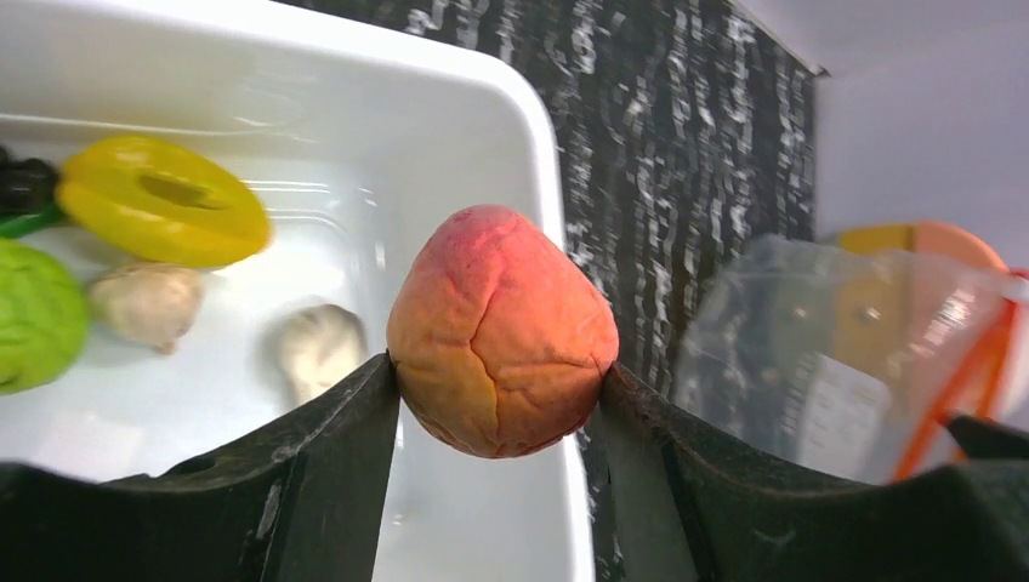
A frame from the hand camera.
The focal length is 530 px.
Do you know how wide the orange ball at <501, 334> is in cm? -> 5.8
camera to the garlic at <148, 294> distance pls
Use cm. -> 24.7
